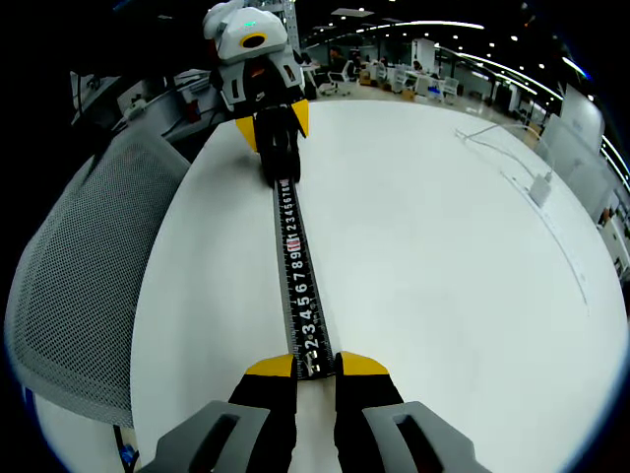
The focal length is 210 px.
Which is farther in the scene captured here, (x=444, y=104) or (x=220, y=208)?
(x=444, y=104)

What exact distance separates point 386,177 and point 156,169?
374 millimetres

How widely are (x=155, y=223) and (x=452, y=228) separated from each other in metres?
0.392

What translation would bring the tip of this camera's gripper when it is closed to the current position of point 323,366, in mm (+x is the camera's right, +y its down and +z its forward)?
(0, 7, -15)

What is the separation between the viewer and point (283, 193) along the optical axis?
0.703ft

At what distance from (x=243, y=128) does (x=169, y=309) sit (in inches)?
8.61

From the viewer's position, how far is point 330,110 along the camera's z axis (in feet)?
1.371

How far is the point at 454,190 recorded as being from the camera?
21.4 cm

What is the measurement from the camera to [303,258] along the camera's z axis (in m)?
0.163

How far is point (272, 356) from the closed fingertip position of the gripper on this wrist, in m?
0.036

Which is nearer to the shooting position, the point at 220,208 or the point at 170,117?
the point at 220,208

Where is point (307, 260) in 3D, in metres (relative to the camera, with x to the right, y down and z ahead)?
(-0.007, 0.007, 0.162)

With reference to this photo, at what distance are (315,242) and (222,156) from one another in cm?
27.2

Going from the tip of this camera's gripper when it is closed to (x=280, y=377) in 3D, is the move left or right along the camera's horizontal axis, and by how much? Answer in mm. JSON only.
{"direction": "left", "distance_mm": 20}

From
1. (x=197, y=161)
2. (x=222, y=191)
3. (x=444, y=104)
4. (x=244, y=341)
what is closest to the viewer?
(x=244, y=341)

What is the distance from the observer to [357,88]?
3.476 metres

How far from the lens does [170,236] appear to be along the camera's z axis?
0.208 meters

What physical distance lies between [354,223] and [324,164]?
11.4 centimetres

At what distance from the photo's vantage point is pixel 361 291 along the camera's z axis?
0.497 ft

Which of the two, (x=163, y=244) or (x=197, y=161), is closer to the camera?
(x=163, y=244)

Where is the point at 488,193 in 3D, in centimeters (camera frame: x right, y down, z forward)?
(24.3, -8.1, 21.2)

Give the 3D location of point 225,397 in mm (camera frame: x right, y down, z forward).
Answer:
(-63, 102, 109)

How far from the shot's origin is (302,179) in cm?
24.2

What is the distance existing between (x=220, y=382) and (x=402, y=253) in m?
0.177

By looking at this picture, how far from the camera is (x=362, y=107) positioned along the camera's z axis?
42.3 centimetres

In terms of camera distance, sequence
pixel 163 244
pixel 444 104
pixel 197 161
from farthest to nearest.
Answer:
pixel 444 104, pixel 197 161, pixel 163 244

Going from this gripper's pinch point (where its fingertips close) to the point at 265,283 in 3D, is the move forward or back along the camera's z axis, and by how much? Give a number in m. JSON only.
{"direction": "forward", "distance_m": 0.037}
